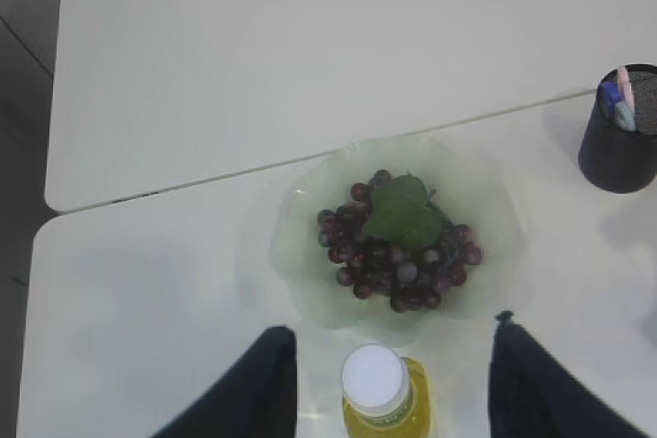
To land the fingertips on the yellow bottle at (385, 402), translate the gripper 0.0 inches to the left, 6.3 inches down and 7.5 inches forward.
The approach depth from the fingertips to the grapes at (399, 260) is about 16.0 inches.
The off-center distance of the grapes at (399, 260) from the gripper centerline is 0.5 inches to the right.
